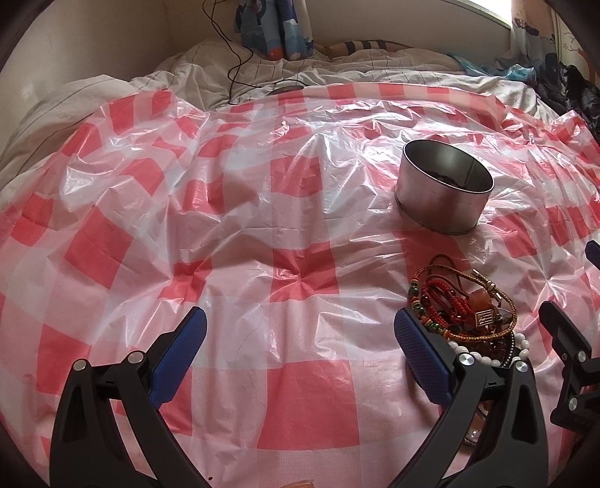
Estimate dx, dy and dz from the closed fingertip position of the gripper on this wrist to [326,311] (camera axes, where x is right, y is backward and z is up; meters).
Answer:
(0.021, -0.031, -0.013)

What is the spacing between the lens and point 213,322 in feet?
0.507

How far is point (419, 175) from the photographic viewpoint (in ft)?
0.554

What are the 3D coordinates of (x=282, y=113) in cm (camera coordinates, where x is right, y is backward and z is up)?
(-3.1, -39.6, 25.2)

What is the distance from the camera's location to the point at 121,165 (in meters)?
0.193

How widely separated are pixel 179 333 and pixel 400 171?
0.704 ft

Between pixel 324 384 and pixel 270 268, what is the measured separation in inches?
4.16

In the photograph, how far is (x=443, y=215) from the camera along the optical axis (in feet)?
0.567

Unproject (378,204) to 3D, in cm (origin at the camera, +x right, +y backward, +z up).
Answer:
(7.7, -20.9, 3.8)

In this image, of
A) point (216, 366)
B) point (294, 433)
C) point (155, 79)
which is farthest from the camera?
point (155, 79)

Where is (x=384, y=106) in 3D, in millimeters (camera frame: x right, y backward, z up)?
(161, -357, 260)

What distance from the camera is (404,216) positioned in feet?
0.661

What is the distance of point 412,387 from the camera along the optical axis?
0.363 feet

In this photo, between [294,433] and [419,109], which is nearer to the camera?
[294,433]

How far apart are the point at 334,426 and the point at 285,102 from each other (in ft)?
1.751

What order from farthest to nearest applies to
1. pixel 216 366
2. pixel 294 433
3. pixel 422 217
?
1. pixel 422 217
2. pixel 216 366
3. pixel 294 433

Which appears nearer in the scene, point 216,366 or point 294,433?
point 294,433

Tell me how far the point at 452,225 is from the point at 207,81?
2.316ft

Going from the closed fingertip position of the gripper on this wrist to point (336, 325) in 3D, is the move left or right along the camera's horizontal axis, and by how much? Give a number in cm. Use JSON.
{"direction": "right", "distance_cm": 2.6}

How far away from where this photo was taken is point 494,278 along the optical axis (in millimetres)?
142

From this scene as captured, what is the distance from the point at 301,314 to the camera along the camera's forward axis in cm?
16.1

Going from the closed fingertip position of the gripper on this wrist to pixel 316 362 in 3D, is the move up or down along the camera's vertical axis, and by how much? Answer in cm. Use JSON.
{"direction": "down", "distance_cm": 3.8}

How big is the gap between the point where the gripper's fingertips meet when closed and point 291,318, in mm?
32

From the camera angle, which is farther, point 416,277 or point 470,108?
point 470,108

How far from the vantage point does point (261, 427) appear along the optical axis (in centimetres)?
10.3

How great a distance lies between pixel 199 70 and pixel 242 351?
2.330 feet

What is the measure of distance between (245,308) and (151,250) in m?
0.118
